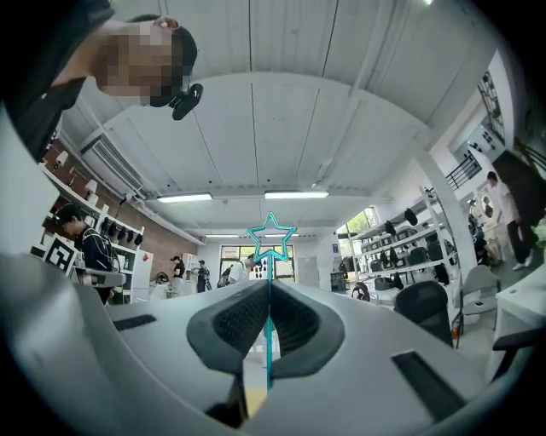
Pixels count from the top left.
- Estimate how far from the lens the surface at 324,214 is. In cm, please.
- 397.5 centimetres
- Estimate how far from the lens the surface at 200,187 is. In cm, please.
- 262.1 centimetres
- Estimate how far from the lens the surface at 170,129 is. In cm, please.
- 134.3 centimetres
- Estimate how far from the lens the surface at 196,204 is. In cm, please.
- 323.5 centimetres
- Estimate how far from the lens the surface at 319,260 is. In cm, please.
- 562.6 centimetres
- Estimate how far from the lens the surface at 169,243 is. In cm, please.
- 382.8 centimetres
